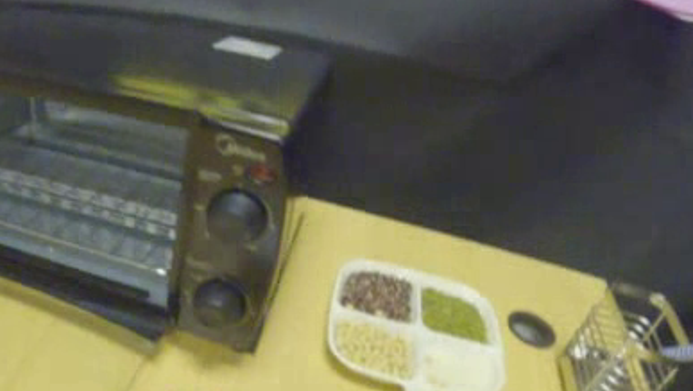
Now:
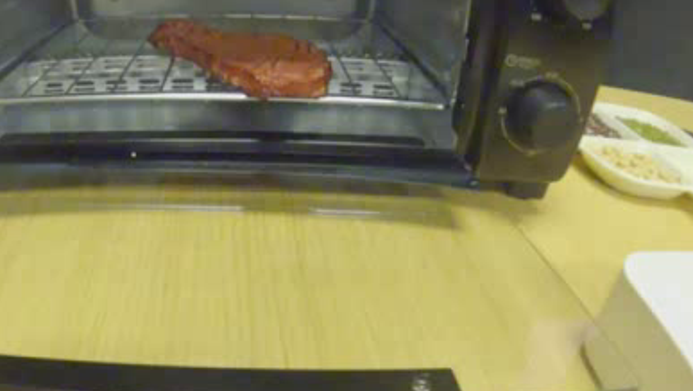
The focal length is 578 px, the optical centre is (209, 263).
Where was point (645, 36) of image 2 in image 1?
[606, 197]
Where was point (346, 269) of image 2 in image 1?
[47, 362]
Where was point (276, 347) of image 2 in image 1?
out of view
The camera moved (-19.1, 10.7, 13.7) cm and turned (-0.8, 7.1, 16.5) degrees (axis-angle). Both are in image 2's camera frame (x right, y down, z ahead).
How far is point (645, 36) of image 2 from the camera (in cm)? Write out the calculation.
In image 1: (606, 197)
Lens distortion: too large to triangulate
Estimated depth ≈ 53.8 cm
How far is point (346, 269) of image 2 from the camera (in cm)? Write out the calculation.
In image 1: (47, 362)
Lens distortion: too large to triangulate
Estimated depth ≈ 23.7 cm
